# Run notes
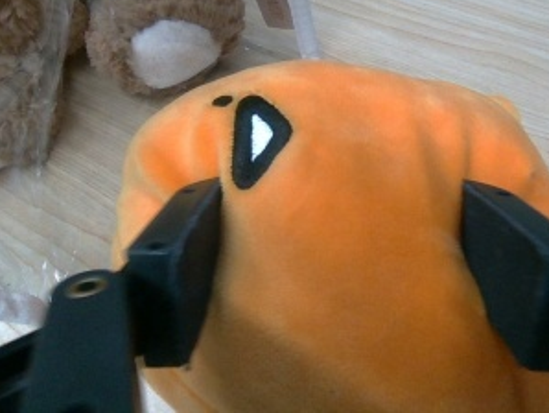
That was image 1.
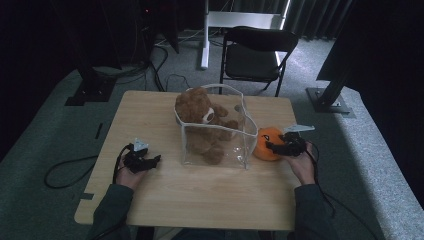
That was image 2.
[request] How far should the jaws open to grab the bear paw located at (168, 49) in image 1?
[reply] That'd be about 45 mm.
